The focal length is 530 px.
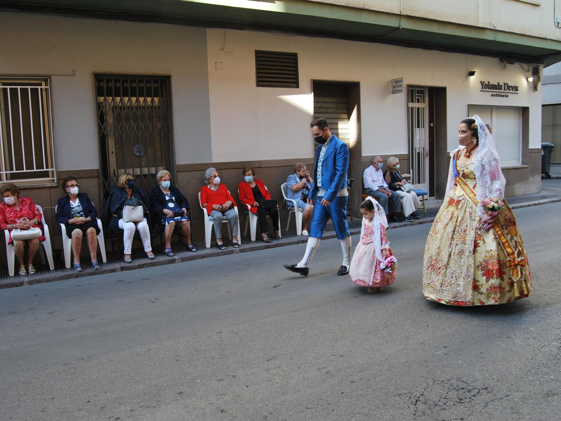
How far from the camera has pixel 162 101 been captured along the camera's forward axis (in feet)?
32.2

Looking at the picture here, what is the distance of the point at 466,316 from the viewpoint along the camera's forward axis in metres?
5.11

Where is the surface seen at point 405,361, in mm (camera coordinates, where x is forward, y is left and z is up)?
(4147, -980, -1186)

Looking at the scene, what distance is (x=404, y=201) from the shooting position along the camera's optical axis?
11931 mm

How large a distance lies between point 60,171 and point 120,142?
4.12ft

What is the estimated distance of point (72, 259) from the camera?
8.54m

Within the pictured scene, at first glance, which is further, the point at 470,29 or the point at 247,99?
the point at 470,29

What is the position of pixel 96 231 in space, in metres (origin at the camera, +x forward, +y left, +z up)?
(8.29, 2.92, -0.33)

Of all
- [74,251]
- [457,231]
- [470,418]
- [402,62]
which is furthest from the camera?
[402,62]

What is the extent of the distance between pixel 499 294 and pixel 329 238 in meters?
5.32

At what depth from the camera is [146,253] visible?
8.59 m

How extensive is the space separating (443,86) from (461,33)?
151cm

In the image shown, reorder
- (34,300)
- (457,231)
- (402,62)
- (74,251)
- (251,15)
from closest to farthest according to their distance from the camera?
1. (457,231)
2. (34,300)
3. (74,251)
4. (251,15)
5. (402,62)

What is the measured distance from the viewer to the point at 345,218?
700cm

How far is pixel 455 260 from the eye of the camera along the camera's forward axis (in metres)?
5.19

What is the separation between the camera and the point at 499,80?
50.8ft

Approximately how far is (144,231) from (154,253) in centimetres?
53

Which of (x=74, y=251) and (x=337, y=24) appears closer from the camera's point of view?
(x=74, y=251)

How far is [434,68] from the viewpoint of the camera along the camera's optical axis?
13.7m

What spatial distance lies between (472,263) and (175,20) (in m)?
7.03

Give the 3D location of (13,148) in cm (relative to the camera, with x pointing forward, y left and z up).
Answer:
(855, 438, 102)

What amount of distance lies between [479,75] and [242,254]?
965cm

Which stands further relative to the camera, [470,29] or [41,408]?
[470,29]
